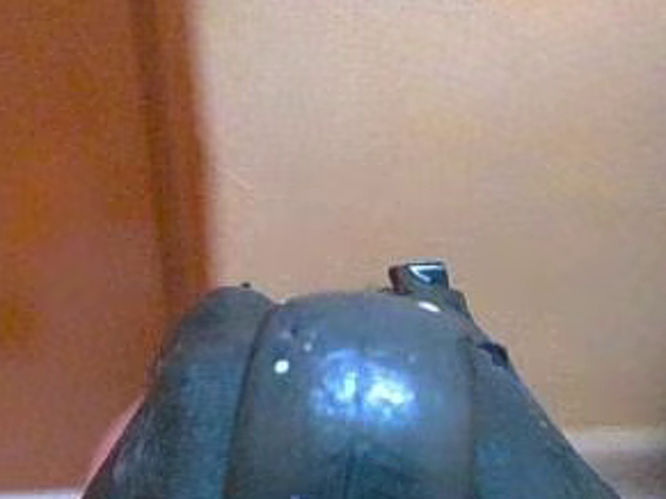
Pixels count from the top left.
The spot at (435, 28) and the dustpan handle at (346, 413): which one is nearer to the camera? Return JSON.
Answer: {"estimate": "dustpan handle at (346, 413)"}
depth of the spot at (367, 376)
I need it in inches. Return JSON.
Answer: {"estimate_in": 2.4}
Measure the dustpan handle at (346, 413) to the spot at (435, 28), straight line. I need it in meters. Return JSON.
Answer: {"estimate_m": 0.649}
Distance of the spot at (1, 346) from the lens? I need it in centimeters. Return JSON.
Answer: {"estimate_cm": 84.9}
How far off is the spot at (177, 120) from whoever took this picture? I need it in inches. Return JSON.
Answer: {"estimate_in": 28.1}
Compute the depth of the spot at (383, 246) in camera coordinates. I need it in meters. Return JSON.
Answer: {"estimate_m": 0.807}
